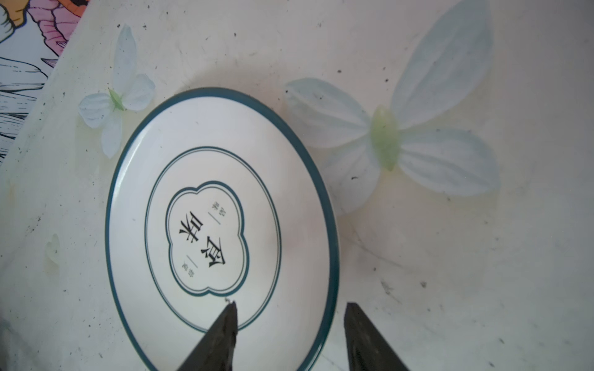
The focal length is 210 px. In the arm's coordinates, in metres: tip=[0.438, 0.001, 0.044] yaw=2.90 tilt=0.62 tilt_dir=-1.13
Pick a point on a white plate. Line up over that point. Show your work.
White plate: at (221, 226)
Where the gripper would land: (304, 295)
Gap right in the picture ≈ -0.060 m
Gap up in the picture ≈ 0.031 m
Picture right, in the arm's axes = (cos(yaw), sin(yaw)) = (cos(2.90), sin(2.90)) = (-0.971, 0.239)
Picture up, in the arm's axes = (-sin(yaw), cos(yaw)) = (-0.239, -0.971)
Move = gap right * picture right + gap up * picture up = -0.060 * (-0.971, 0.239) + 0.031 * (-0.239, -0.971) = (0.051, -0.044) m
New position = tip + move = (0.438, 0.001) + (0.051, -0.044) = (0.489, -0.043) m
Length of the move = sqrt(0.051^2 + (-0.044)^2) = 0.067 m
Already lined up (within 0.02 m)? 0.067 >= 0.02, so no
